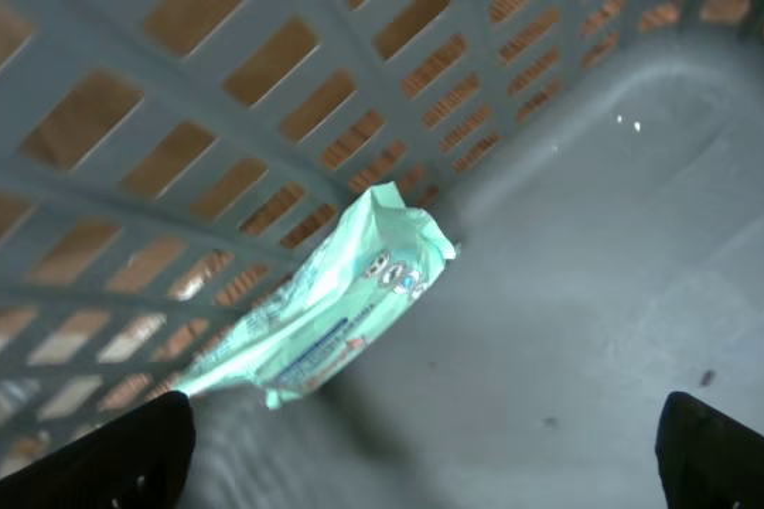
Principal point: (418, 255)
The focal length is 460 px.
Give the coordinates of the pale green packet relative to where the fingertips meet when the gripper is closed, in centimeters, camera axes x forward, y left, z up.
(9.9, 3.8, 0.7)

